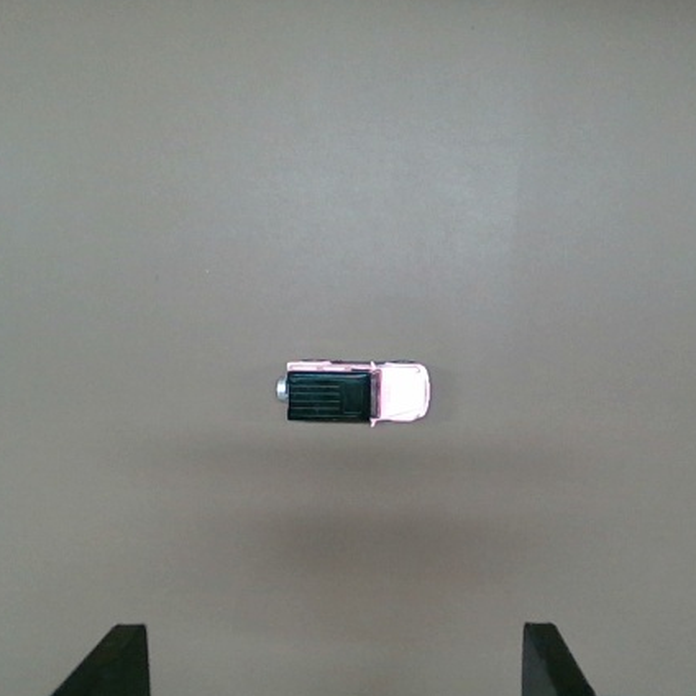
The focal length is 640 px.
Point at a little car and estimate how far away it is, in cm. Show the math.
Pixel: (375, 393)
Edges: (278, 392), (429, 394)
Size in pixels = √((429 − 278)² + (394 − 392)²) = 151 px
Actual size ≈ 13.0 cm
Depth = focal length × actual size / size in pixels = 640 × 13.0 / 151 = 55.1 cm
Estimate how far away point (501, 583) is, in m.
0.605
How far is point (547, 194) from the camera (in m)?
0.552
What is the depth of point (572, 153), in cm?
54.7
